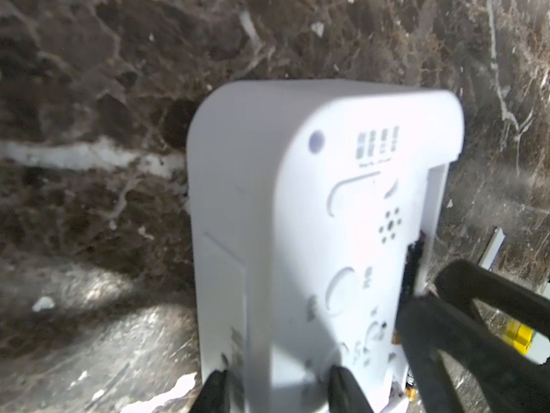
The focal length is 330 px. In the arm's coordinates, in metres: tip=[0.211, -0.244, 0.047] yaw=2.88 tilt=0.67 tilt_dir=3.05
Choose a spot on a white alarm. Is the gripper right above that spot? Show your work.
White alarm: at (299, 226)
Going straight down, the gripper lands at: (273, 383)
Gap right in the image ≈ -0.002 m
Gap up in the image ≈ 0.051 m
Image right, in the arm's axes = (cos(yaw), sin(yaw)) = (cos(2.88), sin(2.88)) = (-0.966, 0.259)
Image up, in the arm's axes = (-sin(yaw), cos(yaw)) = (-0.259, -0.966)
Move = gap right × image right + gap up × image up = -0.002 × (-0.966, 0.259) + 0.051 × (-0.259, -0.966) = (-0.011, -0.050) m
New position = tip + move = (0.211, -0.244) + (-0.011, -0.050) = (0.200, -0.294) m
Length of the move = √((-0.011)² + (-0.050)²) = 0.051 m
Lined up (within 0.02 m)? 0.051 ≥ 0.02, so no
